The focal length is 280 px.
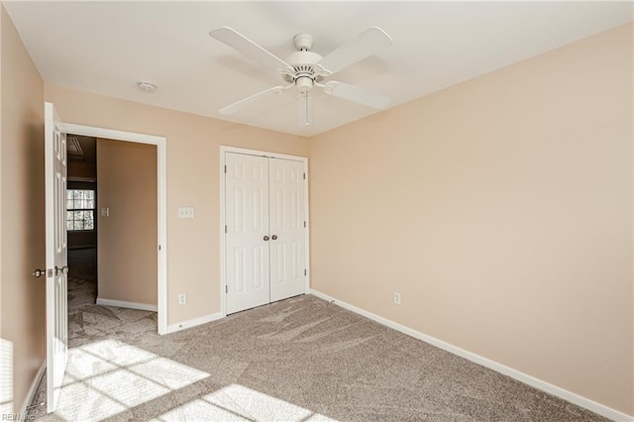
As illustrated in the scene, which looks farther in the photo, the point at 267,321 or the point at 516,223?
the point at 267,321

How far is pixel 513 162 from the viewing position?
2.12 m

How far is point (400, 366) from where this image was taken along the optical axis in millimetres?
2326

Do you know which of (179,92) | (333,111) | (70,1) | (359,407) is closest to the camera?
(70,1)

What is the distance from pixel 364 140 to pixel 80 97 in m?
2.78

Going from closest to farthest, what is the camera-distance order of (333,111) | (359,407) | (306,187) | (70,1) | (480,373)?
(70,1), (359,407), (480,373), (333,111), (306,187)

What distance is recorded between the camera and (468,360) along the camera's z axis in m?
2.39

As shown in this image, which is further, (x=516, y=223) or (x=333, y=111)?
(x=333, y=111)

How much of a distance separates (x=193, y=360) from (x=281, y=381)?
84 centimetres

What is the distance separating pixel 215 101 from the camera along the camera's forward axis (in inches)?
110

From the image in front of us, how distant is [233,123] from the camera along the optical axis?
3420mm

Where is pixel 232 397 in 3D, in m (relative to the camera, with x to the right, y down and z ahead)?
(-0.58, 1.29, 1.95)

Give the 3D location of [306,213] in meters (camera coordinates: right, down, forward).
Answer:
(-0.15, 0.04, 4.17)

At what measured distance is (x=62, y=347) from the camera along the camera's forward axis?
2.15 m

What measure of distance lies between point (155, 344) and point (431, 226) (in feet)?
9.34

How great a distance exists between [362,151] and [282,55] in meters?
1.65

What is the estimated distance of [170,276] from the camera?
2.96 m

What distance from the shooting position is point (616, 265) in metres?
1.70

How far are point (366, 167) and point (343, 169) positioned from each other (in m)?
0.40

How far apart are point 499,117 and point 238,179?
274 centimetres

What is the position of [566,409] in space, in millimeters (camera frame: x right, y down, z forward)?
(1593, 1270, 1810)

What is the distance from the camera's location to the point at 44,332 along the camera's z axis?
2307mm
